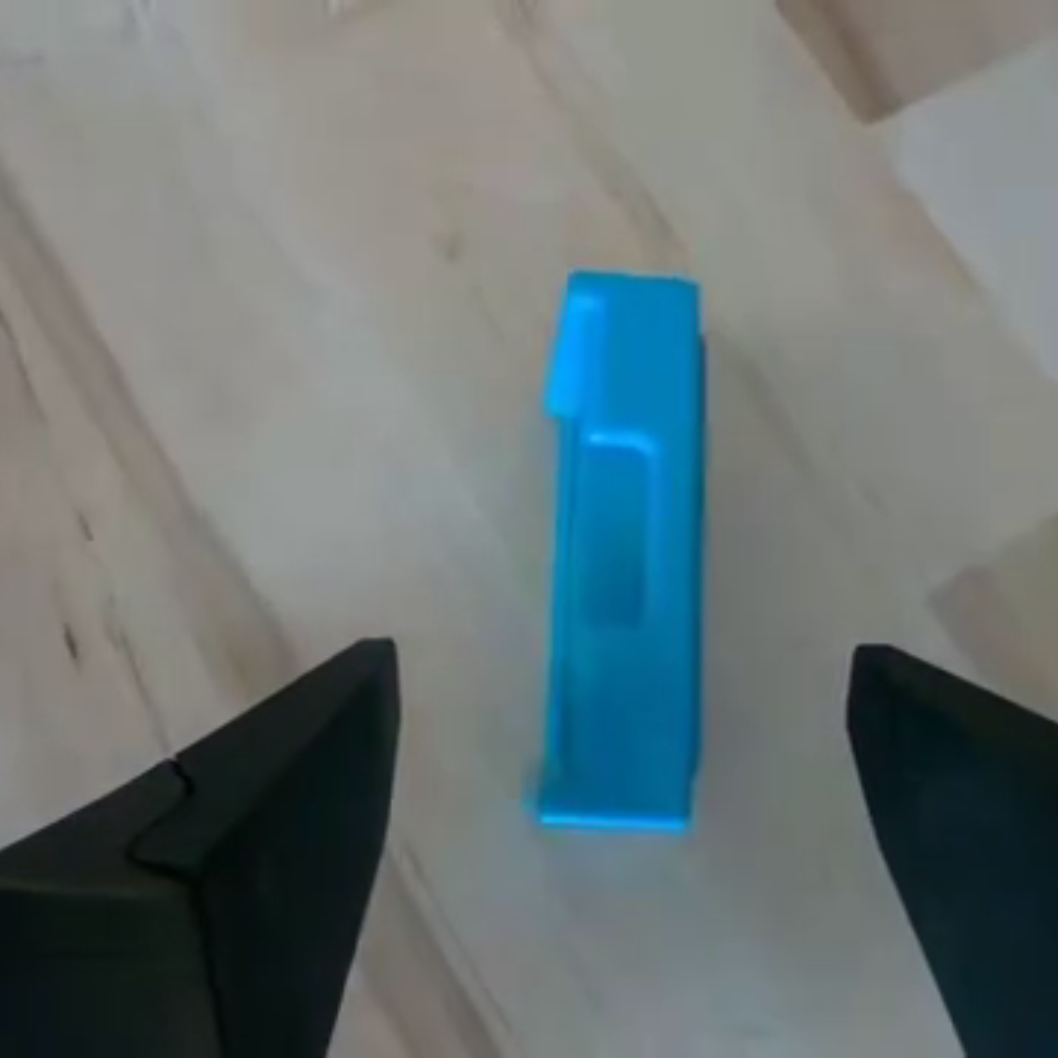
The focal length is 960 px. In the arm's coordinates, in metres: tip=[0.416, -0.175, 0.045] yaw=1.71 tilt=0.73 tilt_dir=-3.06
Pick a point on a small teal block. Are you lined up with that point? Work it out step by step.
Small teal block: at (621, 559)
Where the gripper would land if lowered straight down: (625, 702)
Error right in the picture ≈ -0.002 m
Error up in the picture ≈ 0.013 m
Picture right, in the arm's axes = (cos(yaw), sin(yaw)) = (cos(1.71), sin(1.71)) = (-0.139, 0.990)
Picture up, in the arm's axes = (-sin(yaw), cos(yaw)) = (-0.990, -0.139)
Move = error right × picture right + error up × picture up = -0.002 × (-0.139, 0.990) + 0.013 × (-0.990, -0.139) = (-0.013, -0.004) m
Goal = tip + move = (0.416, -0.175) + (-0.013, -0.004) = (0.403, -0.179) m
Length of the move = √((-0.013)² + (-0.004)²) = 0.014 m
Lined up (within 0.02 m)? 0.014 < 0.02, so yes
